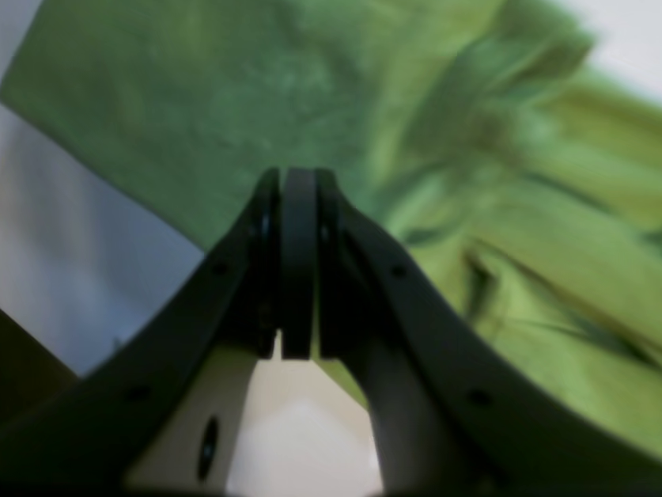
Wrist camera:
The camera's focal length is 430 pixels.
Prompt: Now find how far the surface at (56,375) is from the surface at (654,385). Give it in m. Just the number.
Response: 0.270

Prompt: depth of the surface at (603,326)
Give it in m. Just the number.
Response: 0.162

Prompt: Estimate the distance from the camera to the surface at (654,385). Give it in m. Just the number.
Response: 0.164

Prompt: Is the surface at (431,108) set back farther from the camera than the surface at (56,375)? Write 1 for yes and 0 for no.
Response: 0

